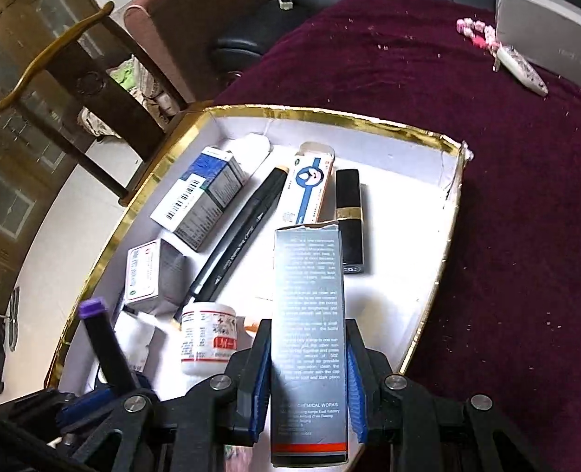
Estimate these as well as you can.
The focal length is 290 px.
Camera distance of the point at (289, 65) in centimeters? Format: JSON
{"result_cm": 31.9}
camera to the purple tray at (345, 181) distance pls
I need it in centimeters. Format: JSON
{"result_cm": null}
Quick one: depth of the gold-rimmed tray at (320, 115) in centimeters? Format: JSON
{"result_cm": 20.6}
